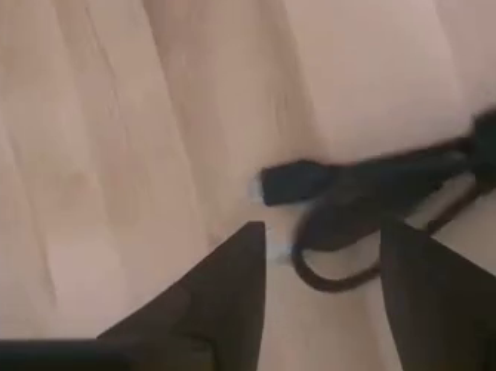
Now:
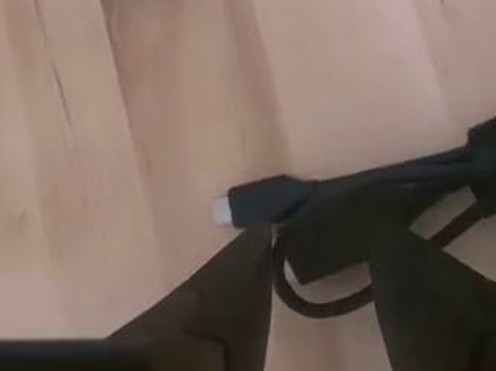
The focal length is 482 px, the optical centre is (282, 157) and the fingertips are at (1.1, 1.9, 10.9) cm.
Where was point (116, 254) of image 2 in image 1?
[165, 218]
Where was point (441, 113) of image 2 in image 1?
[452, 76]
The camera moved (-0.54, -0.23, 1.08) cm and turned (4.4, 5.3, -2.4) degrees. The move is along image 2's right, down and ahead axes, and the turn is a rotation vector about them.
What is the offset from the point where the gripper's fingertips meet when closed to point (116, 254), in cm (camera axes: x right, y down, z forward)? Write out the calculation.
In image 1: (165, 218)
Lens distortion: small, but the shift is too small to rely on once the turn is undone
Depth ≈ 15.2 cm
Right of the camera = (x − centre x) × depth ÷ focal length = (116 − 282) × 15.2 ÷ 482 = -5.2 cm
Down from the camera = (y − centre y) × depth ÷ focal length = (254 − 157) × 15.2 ÷ 482 = 3.1 cm
Offset = (right, down, depth) − fingertips = (-5.2, 3.1, 15.2) − (1.1, 1.9, 10.9) = (-6.3, 1.2, 4.3) cm
Between the fingers? no
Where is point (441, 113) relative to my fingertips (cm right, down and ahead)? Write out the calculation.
In image 1: (452, 76)
Lens distortion: small
Corrected for the turn = (452, 76) rotated by (-4.4, -5.3, 2.4) degrees = (404, 121)
Parallax in x = 404 − 441 = -37 px
Pixels from centre = 404 − 282 = 122 px
Depth = (focal length × move right − pixels from centre × move ahead) ÷ parallax = (482 × (-0.54) − 122 × 1.08) ÷ (-37) = (-260.28 − 131.76) ÷ (-37) = -392.04 ÷ (-37) = 10.6 cm
Right of the camera = (x − centre x) × depth ÷ focal length = (441 − 282) × 10.6 ÷ 482 = 3.5 cm
Down from the camera = (y − centre y) × depth ÷ focal length = (113 − 157) × 10.6 ÷ 482 = -1.0 cm
Offset = (right, down, depth) − fingertips = (3.5, -1.0, 10.6) − (1.1, 1.9, 10.9) = (2.4, -2.9, -0.3) cm
Between the fingers? no
